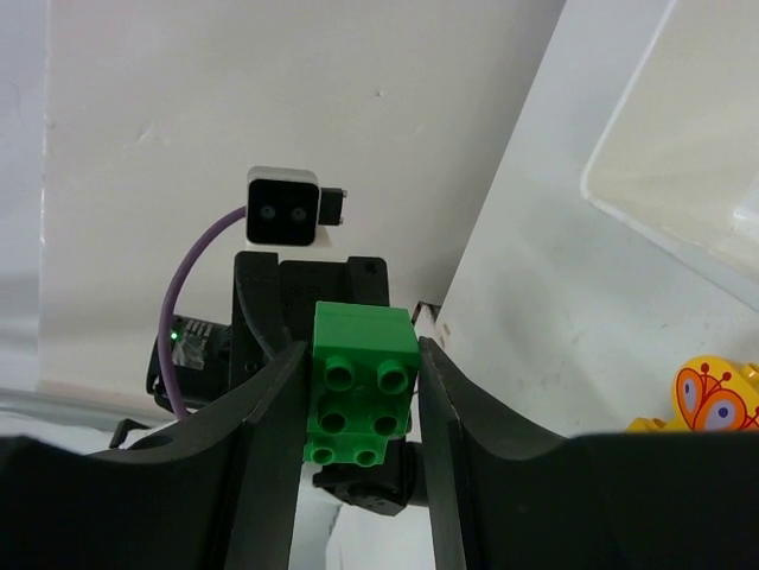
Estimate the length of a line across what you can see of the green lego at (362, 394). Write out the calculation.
Physical span: about 4.9 cm
Opposite edges: (357, 463), (370, 307)
Apparent span = sqrt((370 - 357)^2 + (463 - 307)^2) = 157 px
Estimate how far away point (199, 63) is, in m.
0.563
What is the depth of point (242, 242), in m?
0.667
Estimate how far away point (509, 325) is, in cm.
47.7
